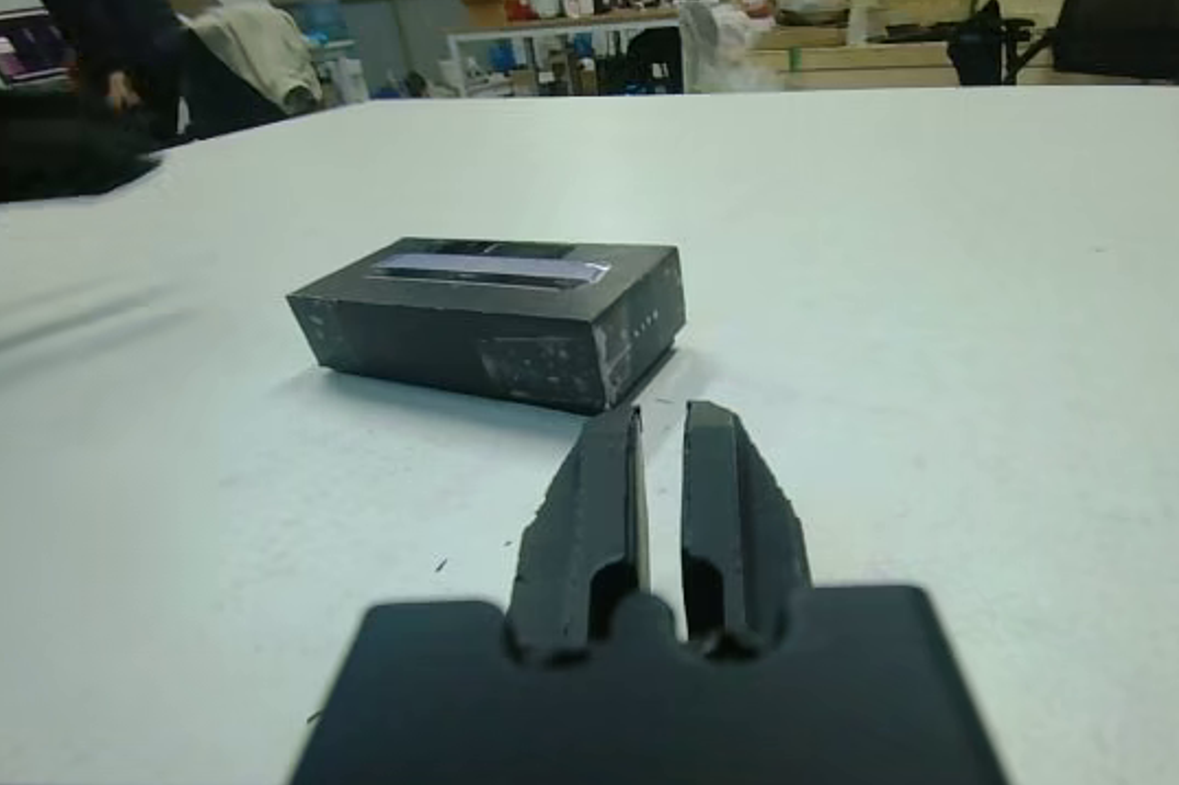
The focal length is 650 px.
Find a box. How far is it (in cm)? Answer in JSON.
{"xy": [489, 325], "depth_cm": 17.8}
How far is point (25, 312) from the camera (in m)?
0.294
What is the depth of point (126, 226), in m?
0.410
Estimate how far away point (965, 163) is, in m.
0.355
